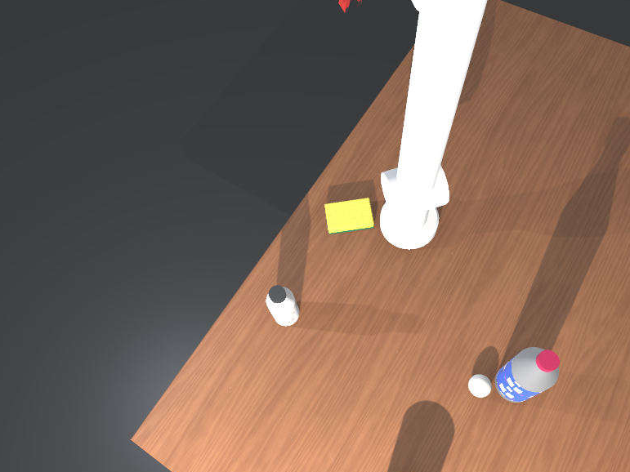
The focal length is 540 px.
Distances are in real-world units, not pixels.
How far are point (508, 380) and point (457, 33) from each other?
581 millimetres

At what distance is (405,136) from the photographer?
2.632 ft

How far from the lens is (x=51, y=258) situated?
2185 mm

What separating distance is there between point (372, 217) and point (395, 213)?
0.444 feet

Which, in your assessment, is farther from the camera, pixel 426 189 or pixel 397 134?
pixel 397 134

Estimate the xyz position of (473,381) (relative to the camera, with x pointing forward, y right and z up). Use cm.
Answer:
(95.2, 27.9, -25.7)

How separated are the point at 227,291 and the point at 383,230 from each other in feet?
3.598

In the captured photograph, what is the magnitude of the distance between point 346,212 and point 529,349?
44.7 cm

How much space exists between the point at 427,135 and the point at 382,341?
0.435 metres

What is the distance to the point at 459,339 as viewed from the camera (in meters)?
1.018

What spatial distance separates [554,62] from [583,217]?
40.5 cm

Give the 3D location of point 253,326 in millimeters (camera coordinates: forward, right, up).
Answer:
(1064, -120, -177)

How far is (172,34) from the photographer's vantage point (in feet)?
8.645

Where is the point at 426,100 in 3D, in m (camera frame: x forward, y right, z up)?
(0.693, 0.143, 0.174)

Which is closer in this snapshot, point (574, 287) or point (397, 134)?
point (574, 287)

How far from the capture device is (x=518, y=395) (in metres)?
0.904

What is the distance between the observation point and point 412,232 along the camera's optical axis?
3.538ft

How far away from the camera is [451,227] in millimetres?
1113

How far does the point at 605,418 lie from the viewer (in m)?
0.940

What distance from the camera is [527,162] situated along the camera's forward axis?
1160 millimetres

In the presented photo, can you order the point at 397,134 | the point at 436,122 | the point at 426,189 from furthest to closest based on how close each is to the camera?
1. the point at 397,134
2. the point at 426,189
3. the point at 436,122

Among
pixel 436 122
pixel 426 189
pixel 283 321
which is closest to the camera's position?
pixel 436 122
